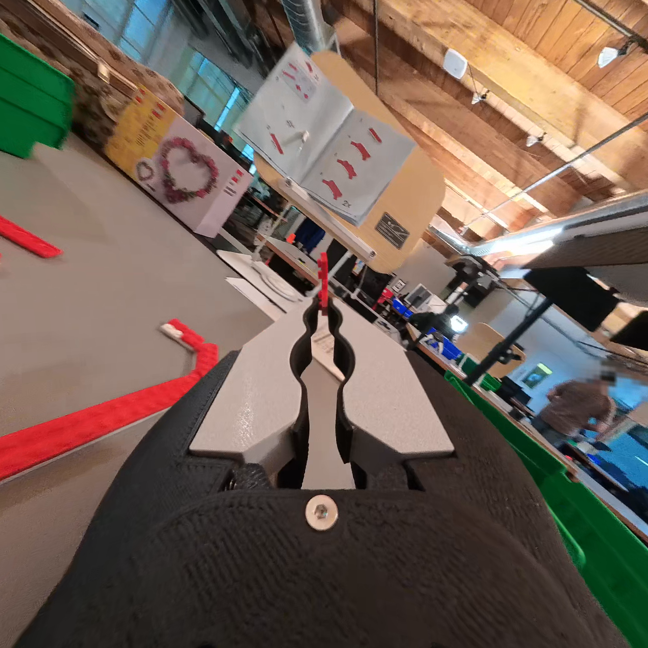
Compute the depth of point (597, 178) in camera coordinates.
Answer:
approximately 129.4in
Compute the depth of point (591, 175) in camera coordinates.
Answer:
approximately 129.9in
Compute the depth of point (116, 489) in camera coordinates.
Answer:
approximately 2.3in
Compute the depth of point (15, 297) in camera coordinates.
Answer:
approximately 6.4in
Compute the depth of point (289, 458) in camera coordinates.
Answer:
approximately 3.0in
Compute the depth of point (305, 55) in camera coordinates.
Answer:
approximately 16.7in
